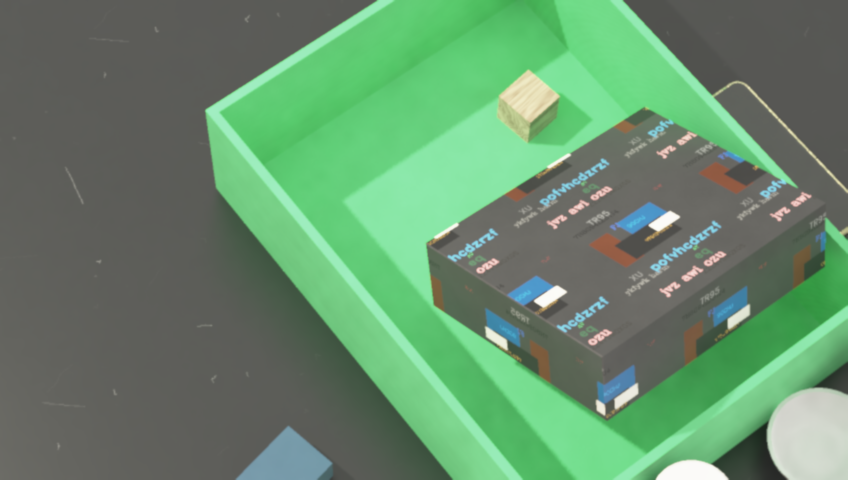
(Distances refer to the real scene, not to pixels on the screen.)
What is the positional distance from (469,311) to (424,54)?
28.5 centimetres

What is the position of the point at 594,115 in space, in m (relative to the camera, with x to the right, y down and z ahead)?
(0.133, -0.097, 1.726)

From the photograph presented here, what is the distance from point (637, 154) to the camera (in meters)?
1.59

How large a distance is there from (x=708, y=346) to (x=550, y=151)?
0.27 m

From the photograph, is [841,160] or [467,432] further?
[841,160]

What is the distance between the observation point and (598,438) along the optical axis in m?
1.61

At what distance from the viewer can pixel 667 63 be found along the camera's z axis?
161.5 cm

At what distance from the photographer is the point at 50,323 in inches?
64.62

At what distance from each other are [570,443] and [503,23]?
0.36 metres

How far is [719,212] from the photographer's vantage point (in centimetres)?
152.8

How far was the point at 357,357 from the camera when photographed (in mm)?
1625

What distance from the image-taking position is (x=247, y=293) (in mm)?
1655

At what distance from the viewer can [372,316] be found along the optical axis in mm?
1524

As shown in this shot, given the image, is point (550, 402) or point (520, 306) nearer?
point (520, 306)

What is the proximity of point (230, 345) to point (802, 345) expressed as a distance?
0.42 m

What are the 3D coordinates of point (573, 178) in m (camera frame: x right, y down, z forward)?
(0.107, -0.044, 1.575)
